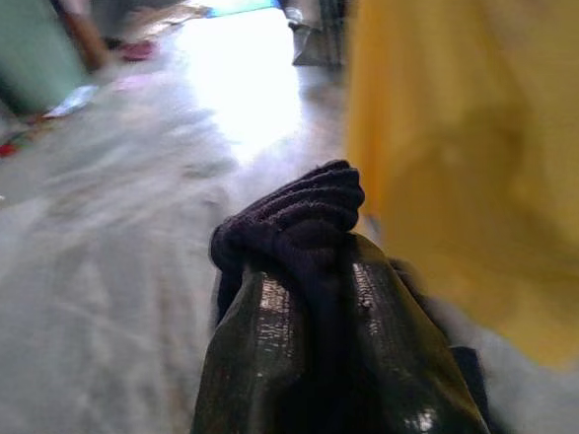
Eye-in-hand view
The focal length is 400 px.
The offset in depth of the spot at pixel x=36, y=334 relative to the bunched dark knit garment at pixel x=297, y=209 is 35 in.
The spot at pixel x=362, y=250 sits 3 in from the camera.
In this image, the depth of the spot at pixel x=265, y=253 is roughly 3 in.
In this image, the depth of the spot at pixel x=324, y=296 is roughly 3 in.
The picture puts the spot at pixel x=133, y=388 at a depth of 33 in.
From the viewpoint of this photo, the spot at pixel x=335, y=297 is 3 in away.
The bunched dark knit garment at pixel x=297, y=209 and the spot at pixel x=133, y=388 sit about 35 in from each other.
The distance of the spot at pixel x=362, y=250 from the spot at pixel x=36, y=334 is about 44 in.
